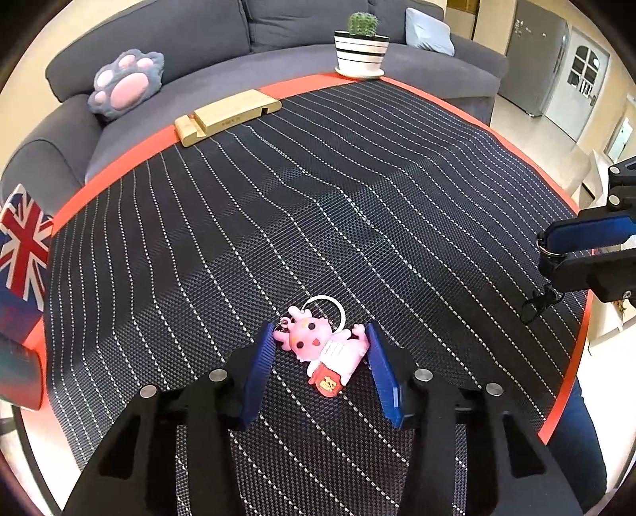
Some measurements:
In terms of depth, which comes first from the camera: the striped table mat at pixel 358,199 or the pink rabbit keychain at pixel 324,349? the pink rabbit keychain
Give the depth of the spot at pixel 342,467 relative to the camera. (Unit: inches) 3.6 in
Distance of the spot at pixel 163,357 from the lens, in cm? 11.4 cm
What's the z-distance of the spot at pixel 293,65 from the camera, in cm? 49.1 cm
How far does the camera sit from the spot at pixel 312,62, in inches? 20.1 in
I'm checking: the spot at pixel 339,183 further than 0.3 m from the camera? no
